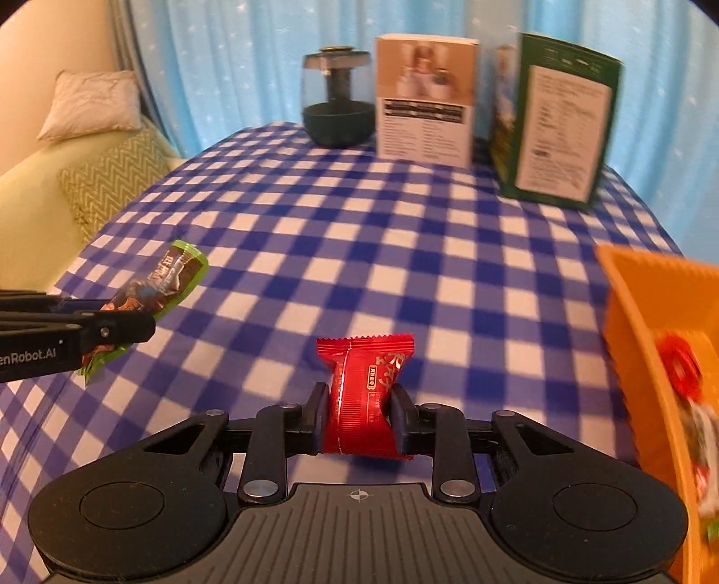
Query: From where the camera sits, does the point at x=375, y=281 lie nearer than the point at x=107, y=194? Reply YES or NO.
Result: YES
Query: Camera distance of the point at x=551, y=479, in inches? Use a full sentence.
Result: The point at x=551, y=479 sits 2.1 inches from the camera.
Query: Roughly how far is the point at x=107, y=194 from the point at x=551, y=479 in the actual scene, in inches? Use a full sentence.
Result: The point at x=107, y=194 and the point at x=551, y=479 are 49.8 inches apart.
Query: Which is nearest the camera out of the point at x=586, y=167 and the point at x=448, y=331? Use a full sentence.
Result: The point at x=586, y=167 and the point at x=448, y=331 differ in depth, and the closer of them is the point at x=448, y=331.
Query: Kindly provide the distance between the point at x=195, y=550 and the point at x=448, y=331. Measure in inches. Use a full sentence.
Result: The point at x=195, y=550 and the point at x=448, y=331 sit about 8.5 inches from each other.
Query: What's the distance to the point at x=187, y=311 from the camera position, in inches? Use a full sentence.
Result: The z-distance from the camera to the point at x=187, y=311 is 10.3 inches.
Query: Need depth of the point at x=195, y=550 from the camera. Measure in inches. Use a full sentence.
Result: The point at x=195, y=550 sits 1.5 inches from the camera.
